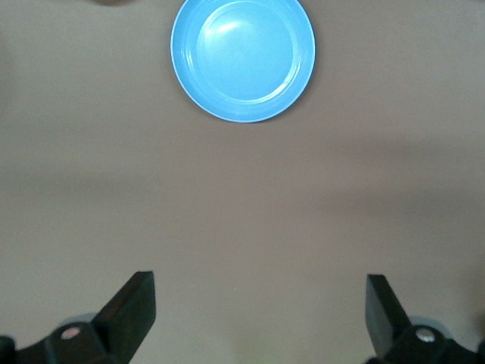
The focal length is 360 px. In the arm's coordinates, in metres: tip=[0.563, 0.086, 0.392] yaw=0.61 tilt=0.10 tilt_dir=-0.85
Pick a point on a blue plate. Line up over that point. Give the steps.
Blue plate: at (244, 46)
Where the gripper would land: (275, 134)
Offset right in the picture ~ -0.041 m
Offset up in the picture ~ 0.130 m
Picture right, in the arm's axes = (cos(yaw), sin(yaw)) = (cos(0.61), sin(0.61)) = (0.820, 0.573)
Picture up, in the arm's axes = (-sin(yaw), cos(yaw)) = (-0.573, 0.820)
Move = offset right * picture right + offset up * picture up = -0.041 * (0.820, 0.573) + 0.130 * (-0.573, 0.820) = (-0.108, 0.083) m
Target = tip + move = (0.563, 0.086) + (-0.108, 0.083) = (0.455, 0.169) m
Distance to move = sqrt((-0.108)**2 + 0.083**2) = 0.136 m
Lined up before the move (within 0.02 m)? 0.136 >= 0.02, so no
